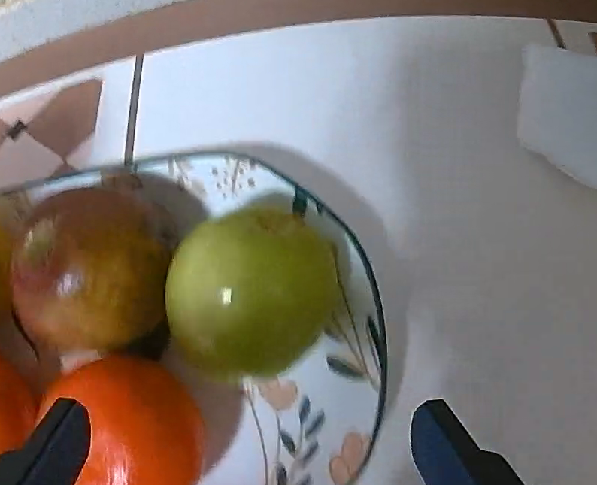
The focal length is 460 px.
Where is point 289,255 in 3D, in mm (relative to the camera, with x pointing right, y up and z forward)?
(-2, -4, 134)

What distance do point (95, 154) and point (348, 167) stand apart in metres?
0.129

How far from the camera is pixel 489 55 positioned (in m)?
0.204

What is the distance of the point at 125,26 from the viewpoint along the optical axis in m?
0.243

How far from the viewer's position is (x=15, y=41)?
0.799 feet

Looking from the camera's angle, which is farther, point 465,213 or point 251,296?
point 465,213

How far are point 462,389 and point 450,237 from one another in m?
0.061

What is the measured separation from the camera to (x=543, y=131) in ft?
0.595

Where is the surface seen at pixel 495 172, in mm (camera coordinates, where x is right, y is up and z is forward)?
(86, 31, 189)

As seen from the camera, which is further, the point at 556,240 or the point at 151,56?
the point at 151,56

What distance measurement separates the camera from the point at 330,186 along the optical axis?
0.199 meters

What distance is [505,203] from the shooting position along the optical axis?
0.185m

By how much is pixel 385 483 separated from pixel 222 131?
0.559ft

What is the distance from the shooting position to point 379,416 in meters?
0.144

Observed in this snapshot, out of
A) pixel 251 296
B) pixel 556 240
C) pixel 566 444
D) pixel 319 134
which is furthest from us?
pixel 319 134

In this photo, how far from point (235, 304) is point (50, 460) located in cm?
6.7

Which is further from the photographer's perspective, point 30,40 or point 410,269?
point 30,40

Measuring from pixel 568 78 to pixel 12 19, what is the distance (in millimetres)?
308

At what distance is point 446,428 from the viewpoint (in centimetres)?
9.5

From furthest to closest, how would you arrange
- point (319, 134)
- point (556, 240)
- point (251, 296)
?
1. point (319, 134)
2. point (556, 240)
3. point (251, 296)

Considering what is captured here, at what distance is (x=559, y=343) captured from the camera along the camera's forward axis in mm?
167

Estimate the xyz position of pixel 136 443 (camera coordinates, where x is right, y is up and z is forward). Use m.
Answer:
(-0.049, -0.061, 0.127)
